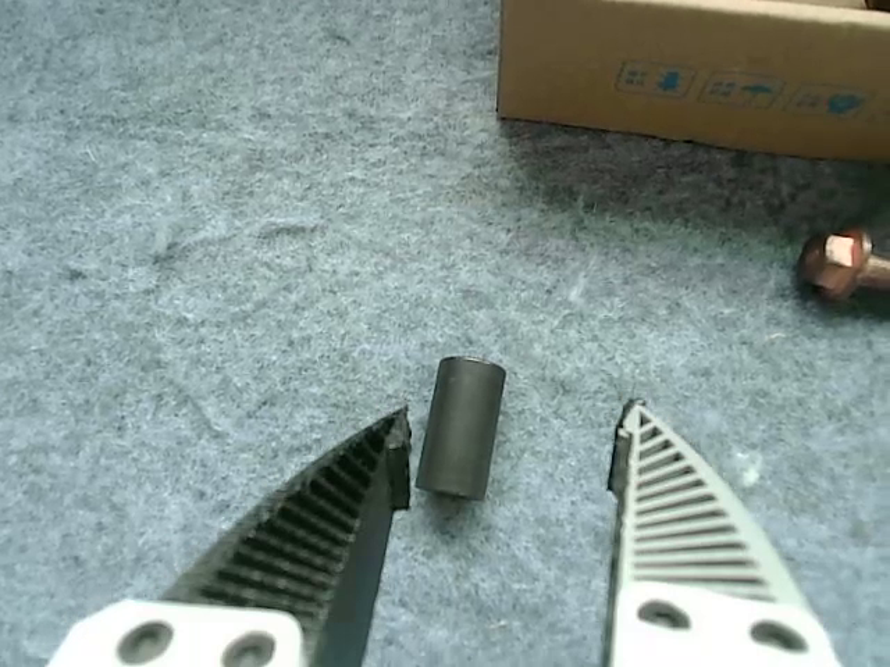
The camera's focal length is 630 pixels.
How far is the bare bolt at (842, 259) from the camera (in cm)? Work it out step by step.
Real size ≈ 1.7 cm
Opposite edges: (837, 232), (849, 295)
Apparent size = √((849 - 837)² + (295 - 232)²) = 64 px
Depth = focal length · real size / apparent size = 630 · 1.7 / 64 = 16.7 cm
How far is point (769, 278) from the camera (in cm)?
17.6
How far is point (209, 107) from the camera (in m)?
0.204
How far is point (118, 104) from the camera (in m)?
0.206
